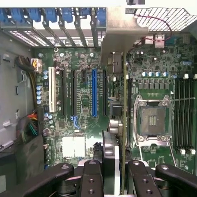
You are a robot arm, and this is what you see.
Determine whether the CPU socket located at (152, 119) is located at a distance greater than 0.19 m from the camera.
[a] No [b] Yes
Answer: [b]
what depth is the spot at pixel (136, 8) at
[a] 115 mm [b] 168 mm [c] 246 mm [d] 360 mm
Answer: [b]
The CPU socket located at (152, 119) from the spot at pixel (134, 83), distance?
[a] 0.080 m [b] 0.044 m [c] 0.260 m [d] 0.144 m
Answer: [a]
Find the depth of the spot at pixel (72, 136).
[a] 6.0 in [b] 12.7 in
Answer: [b]
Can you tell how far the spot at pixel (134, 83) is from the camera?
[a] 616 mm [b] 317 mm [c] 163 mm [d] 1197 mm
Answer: [b]
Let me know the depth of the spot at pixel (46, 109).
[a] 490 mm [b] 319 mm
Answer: [b]
